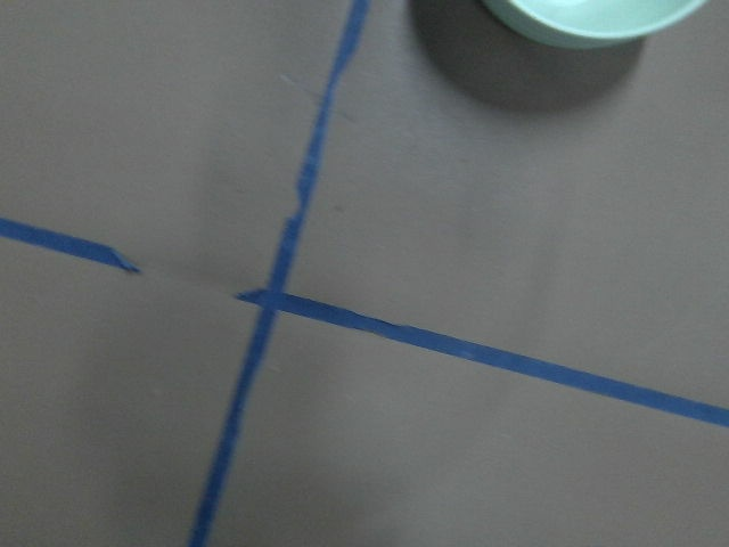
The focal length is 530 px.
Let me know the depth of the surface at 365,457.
28.6 cm
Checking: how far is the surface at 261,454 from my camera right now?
28.4 cm
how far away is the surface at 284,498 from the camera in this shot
28.5 cm
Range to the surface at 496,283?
28.6 cm
